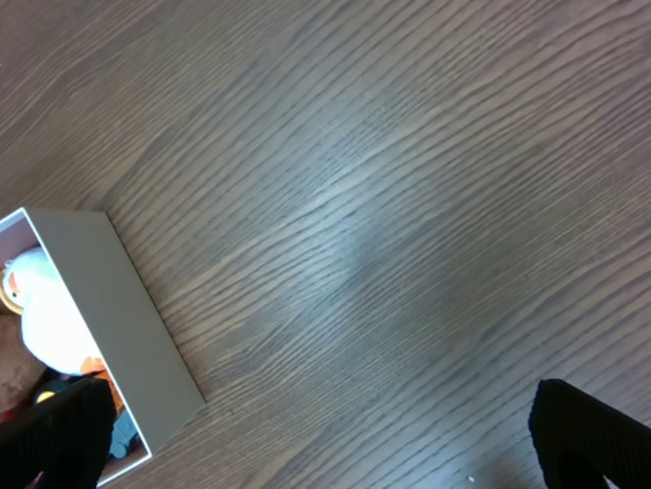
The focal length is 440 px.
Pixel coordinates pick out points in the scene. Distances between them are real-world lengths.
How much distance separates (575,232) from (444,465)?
206 mm

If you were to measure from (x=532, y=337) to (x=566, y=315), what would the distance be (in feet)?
0.10

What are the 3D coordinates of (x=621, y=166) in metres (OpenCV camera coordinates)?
(0.217, -0.057, 0.324)

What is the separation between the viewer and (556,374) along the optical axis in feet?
1.10

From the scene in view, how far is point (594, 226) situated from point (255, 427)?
12.20 inches

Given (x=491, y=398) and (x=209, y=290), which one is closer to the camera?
(x=491, y=398)

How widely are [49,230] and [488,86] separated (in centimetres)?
33.8

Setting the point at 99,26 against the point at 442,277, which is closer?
the point at 442,277

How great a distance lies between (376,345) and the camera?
353mm

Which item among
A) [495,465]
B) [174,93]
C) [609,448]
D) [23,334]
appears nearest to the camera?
[609,448]

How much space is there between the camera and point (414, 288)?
0.35m

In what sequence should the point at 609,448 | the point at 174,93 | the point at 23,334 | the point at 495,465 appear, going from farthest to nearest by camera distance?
the point at 174,93 > the point at 495,465 > the point at 23,334 > the point at 609,448

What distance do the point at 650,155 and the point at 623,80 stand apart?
0.06 meters

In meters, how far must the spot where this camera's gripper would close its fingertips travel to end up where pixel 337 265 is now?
0.26

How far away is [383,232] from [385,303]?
2.20 inches

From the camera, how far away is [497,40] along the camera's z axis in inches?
13.14

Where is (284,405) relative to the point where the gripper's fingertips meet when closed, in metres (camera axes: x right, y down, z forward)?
(-0.032, 0.099, 0.270)

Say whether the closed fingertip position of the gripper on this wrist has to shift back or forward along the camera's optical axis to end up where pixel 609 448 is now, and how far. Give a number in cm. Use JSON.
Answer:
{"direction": "back", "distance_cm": 2.5}

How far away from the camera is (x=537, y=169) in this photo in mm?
332

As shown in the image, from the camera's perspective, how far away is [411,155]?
34.5cm

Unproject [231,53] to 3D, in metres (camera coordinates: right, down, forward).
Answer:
(-0.079, -0.159, 0.362)

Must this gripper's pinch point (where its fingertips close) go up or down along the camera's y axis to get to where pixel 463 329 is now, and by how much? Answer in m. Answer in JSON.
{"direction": "down", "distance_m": 0.031}

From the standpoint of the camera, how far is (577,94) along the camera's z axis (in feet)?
1.07

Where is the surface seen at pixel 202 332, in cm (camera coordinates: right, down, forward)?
(-10.5, 7.4, 37.3)

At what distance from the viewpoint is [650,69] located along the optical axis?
1.049 ft

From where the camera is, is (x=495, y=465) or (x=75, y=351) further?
(x=495, y=465)

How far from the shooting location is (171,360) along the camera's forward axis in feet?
1.16
